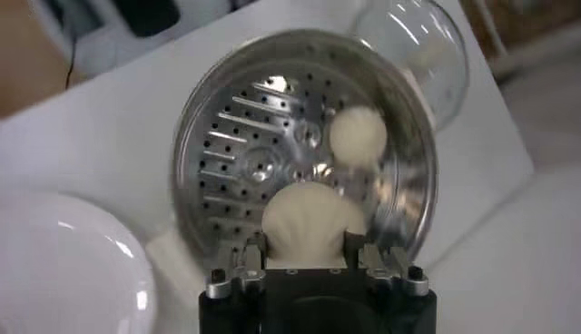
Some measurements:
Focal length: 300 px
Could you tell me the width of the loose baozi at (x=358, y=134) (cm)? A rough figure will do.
7cm
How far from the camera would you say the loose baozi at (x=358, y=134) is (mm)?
357mm
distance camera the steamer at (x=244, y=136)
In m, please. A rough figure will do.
0.36m
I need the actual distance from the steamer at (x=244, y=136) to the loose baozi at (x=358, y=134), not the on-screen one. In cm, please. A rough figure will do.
14cm
